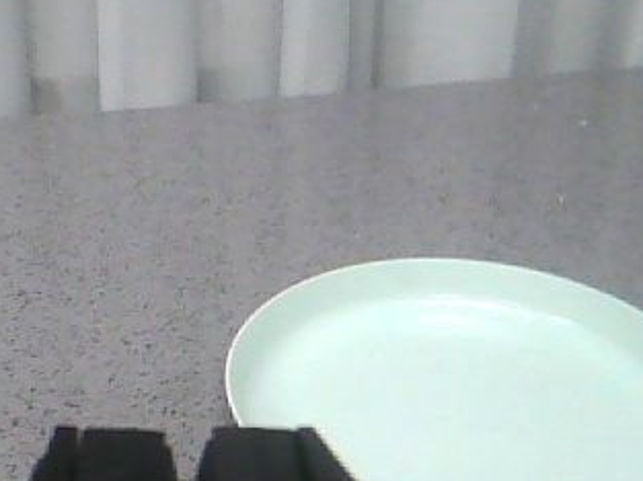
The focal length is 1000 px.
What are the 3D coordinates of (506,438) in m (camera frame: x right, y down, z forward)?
(0.069, 0.075, 0.392)

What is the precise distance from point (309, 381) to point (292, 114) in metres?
0.322

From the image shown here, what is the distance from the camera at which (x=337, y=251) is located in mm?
526

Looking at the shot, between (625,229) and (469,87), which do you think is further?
(469,87)

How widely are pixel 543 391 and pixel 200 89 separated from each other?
0.416 meters

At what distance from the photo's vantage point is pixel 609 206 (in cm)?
57.9

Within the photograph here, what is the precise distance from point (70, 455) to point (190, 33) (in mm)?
638

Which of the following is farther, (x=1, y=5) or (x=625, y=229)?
(x=1, y=5)

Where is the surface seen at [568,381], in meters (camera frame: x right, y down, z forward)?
(0.099, 0.057, 0.427)

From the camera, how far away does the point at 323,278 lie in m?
0.459

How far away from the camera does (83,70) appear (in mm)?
727

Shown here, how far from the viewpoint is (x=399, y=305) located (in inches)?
18.46

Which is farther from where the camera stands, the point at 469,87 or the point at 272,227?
the point at 469,87

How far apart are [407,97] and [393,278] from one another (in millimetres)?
290

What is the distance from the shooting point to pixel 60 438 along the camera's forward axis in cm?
10.7

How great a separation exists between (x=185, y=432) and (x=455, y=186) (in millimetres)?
270

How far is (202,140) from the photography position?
2.170 feet

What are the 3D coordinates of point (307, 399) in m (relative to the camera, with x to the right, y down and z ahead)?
(-0.006, 0.064, 0.407)

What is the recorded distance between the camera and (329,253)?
1.717 feet

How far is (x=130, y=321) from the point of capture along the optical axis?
0.460 metres

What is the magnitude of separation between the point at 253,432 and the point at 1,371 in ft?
1.099

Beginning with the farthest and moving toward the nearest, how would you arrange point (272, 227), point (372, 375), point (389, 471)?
point (272, 227), point (372, 375), point (389, 471)

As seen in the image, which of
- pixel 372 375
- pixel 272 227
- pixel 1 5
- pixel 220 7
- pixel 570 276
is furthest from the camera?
pixel 220 7
